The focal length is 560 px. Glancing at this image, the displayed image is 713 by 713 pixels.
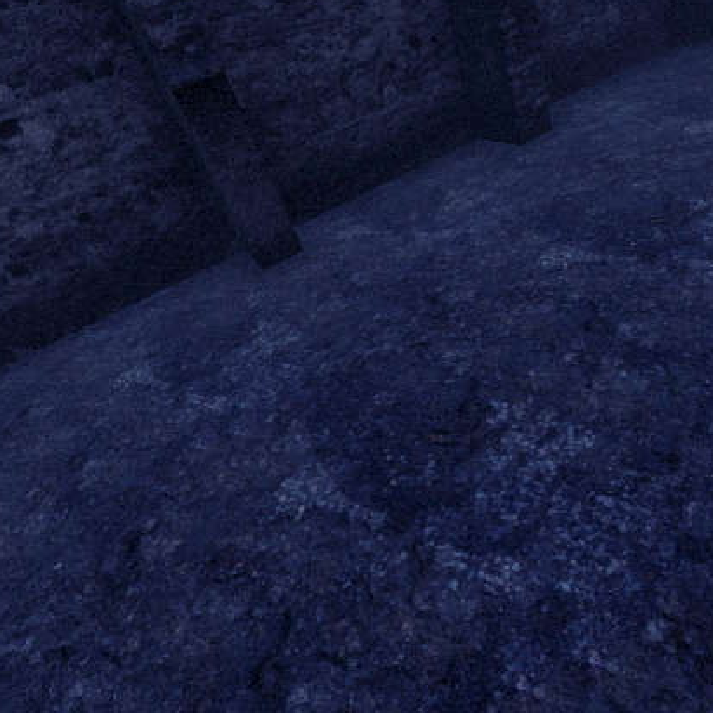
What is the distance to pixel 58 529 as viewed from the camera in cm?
460

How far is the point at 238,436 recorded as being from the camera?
15.6 ft

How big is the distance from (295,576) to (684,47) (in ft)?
37.7

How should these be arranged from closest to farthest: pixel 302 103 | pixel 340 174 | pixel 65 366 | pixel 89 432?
pixel 89 432, pixel 65 366, pixel 302 103, pixel 340 174

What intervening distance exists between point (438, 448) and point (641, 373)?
150 centimetres

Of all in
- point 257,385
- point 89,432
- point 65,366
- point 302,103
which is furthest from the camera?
point 302,103

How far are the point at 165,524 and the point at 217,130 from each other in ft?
15.4

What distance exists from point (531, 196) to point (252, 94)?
13.2 ft

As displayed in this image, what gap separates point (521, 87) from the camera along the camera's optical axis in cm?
807

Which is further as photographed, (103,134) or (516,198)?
(103,134)

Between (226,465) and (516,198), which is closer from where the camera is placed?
(226,465)

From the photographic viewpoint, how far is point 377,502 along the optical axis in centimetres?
357

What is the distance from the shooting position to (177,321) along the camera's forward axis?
731 cm

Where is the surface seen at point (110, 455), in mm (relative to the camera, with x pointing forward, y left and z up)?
(5248, 2155, -907)

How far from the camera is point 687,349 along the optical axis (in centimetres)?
364

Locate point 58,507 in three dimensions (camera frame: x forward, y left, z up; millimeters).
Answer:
(4862, 2412, -1265)

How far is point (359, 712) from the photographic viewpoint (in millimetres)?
2523

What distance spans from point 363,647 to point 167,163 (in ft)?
22.9

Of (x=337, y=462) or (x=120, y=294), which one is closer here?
(x=337, y=462)

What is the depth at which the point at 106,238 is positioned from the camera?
799 cm

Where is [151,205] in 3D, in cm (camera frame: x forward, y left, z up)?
(804, 267, 199)

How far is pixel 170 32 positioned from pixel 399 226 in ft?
10.5

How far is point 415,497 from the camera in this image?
11.4ft
